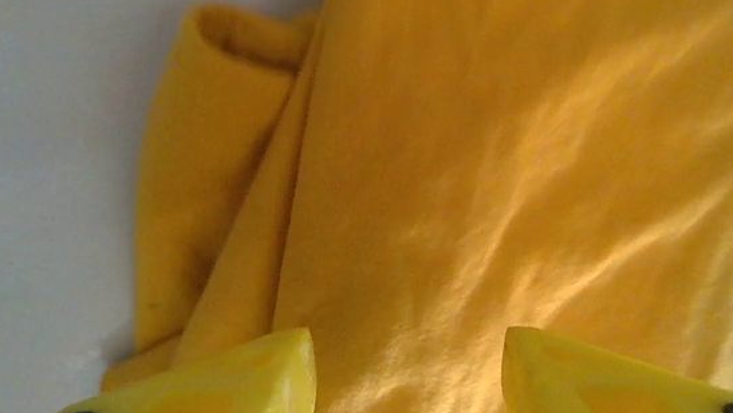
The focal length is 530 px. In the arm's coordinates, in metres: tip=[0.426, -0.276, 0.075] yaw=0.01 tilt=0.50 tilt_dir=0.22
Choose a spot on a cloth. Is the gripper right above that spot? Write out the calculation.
Cloth: pixel (543, 115)
Spot straight below the gripper: (357, 290)
Offset right in the picture ~ 0.055 m
Offset up in the picture ~ 0.029 m
Picture right, in the arm's axes = (cos(yaw), sin(yaw)) = (cos(0.01), sin(0.01)) = (1.000, 0.010)
Picture up, in the arm's axes = (-sin(yaw), cos(yaw)) = (-0.010, 1.000)
Move = offset right * picture right + offset up * picture up = 0.055 * (1.000, 0.010) + 0.029 * (-0.010, 1.000) = (0.055, 0.030) m
Goal = tip + move = (0.426, -0.276) + (0.055, 0.030) = (0.481, -0.246) m
Length of the move = sqrt(0.055**2 + 0.030**2) = 0.063 m
Lined up (within 0.02 m)? 0.063 >= 0.02, so no
